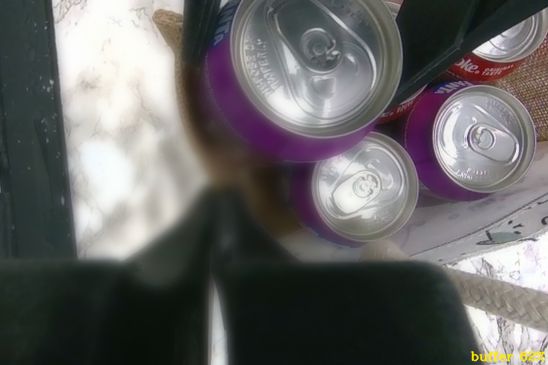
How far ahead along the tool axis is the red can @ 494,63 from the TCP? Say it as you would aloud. seven centimetres
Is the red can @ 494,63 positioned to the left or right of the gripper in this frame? right
